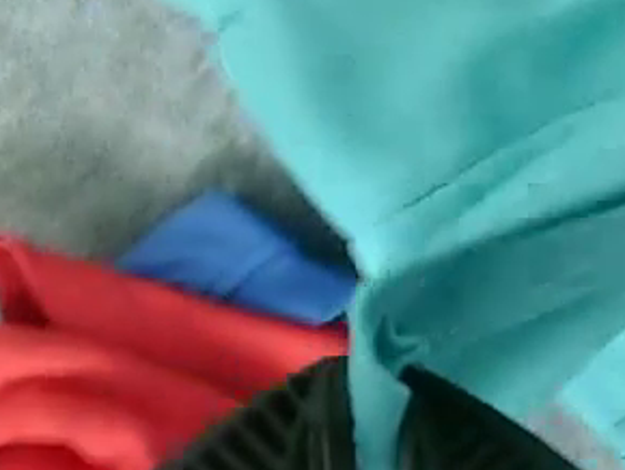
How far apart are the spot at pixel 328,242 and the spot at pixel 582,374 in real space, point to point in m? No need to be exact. 0.07 meters
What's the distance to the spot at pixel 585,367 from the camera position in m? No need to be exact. 0.22 meters
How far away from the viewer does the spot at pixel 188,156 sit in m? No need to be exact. 0.25 meters
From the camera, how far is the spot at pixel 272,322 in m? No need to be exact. 0.22 meters
